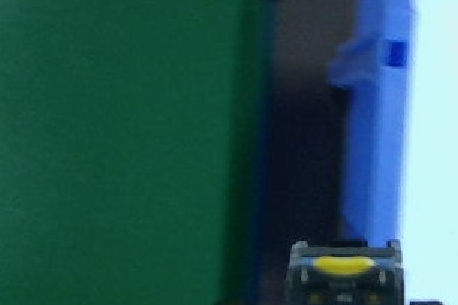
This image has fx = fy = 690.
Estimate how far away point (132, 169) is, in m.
0.312
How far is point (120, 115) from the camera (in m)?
0.313
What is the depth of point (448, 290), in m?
0.361
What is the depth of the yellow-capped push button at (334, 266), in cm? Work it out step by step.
Real size ≈ 1.5 cm
Edges: (313, 266), (374, 266)
Apparent size = 374 - 313 = 61 px
Depth = focal length × real size / apparent size = 690 × 1.5 / 61 = 17.0 cm
